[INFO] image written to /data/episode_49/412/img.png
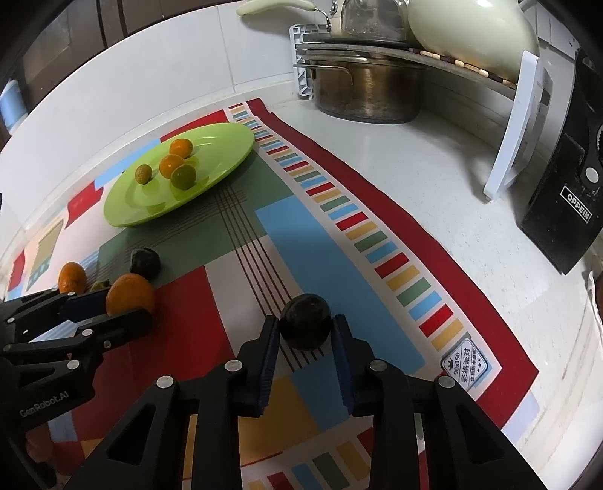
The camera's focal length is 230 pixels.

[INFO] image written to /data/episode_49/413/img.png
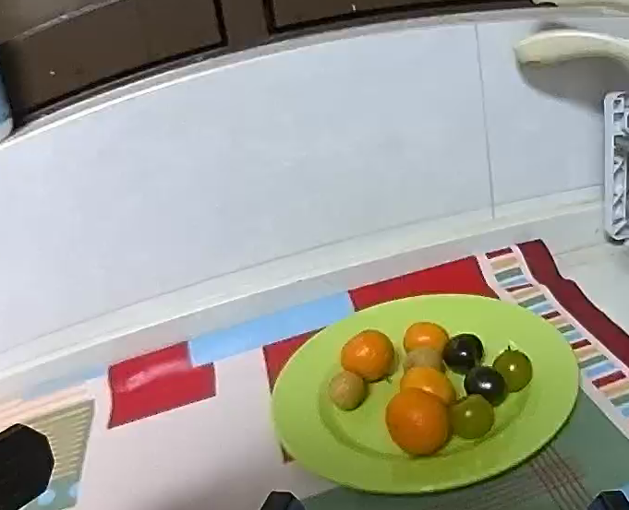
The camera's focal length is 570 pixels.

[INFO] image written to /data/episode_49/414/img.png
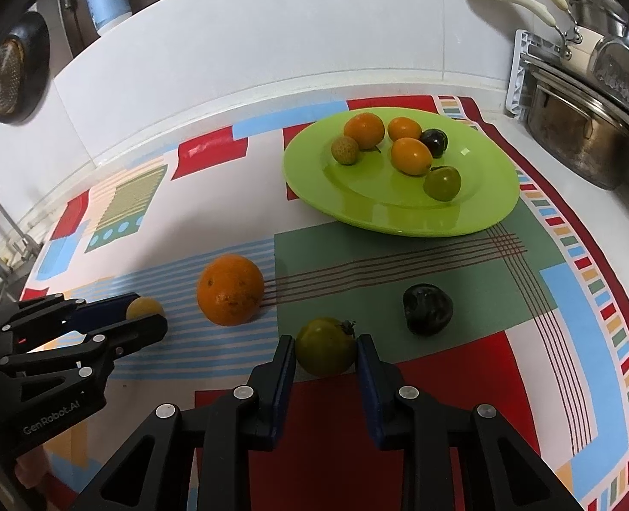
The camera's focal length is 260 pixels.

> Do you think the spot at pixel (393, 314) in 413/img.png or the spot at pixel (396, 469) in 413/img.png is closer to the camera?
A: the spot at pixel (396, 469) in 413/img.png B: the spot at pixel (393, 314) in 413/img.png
A: the spot at pixel (396, 469) in 413/img.png
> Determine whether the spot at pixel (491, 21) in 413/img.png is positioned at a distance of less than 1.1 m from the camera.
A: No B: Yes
B: Yes
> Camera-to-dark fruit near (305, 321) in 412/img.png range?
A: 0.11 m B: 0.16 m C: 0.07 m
A: 0.11 m
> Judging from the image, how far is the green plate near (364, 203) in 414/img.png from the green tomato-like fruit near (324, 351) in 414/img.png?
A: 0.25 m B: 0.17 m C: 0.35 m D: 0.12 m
D: 0.12 m
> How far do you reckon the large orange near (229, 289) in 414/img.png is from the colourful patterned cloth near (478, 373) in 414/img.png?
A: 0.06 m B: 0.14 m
B: 0.14 m
